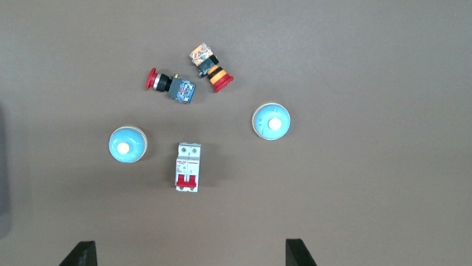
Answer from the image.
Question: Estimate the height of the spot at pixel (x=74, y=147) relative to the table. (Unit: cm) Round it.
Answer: around 0cm

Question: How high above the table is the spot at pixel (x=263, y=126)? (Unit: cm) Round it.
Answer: around 3cm

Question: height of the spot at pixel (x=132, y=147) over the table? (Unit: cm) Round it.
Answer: around 4cm

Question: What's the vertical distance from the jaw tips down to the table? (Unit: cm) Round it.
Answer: around 40cm

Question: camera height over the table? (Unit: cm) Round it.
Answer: around 55cm

